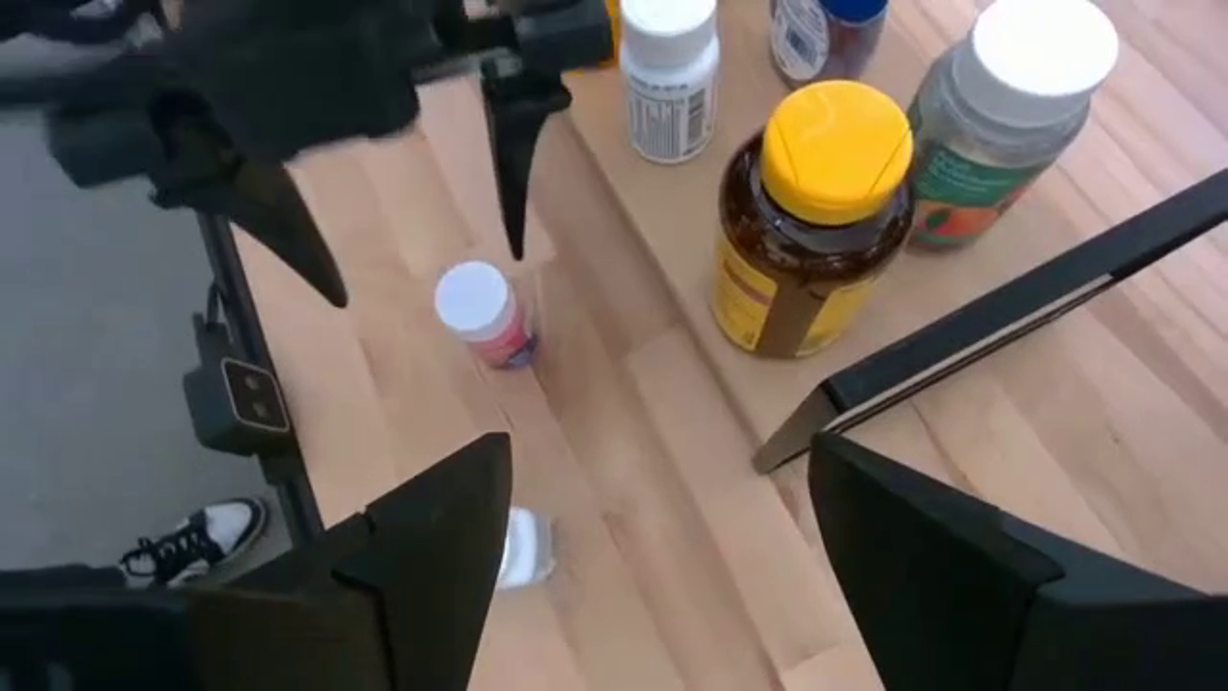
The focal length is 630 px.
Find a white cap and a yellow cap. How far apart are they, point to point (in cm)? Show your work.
White cap: pixel (1039, 56), depth ≈ 22.5 cm
Yellow cap: pixel (837, 137), depth ≈ 20.1 cm
Offset across the image ≈ 9.1 cm
Depth offset = 22.5 − 20.1 = 2.4 cm
Distance = √(offset across the image² + depth offset²) = √(9.1² + 2.4²) = 9.4 cm
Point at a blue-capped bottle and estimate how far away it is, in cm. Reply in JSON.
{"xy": [826, 29], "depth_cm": 30.8}
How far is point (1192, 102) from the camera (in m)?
0.385
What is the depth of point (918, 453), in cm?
33.9
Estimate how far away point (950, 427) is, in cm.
34.1
